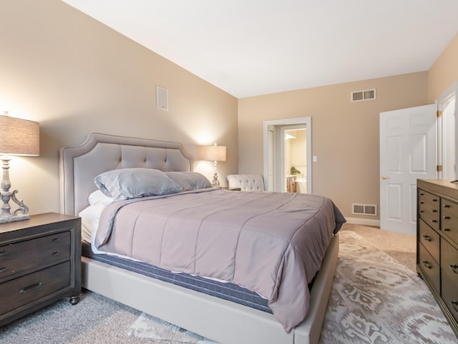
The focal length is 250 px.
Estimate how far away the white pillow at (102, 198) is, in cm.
243.6
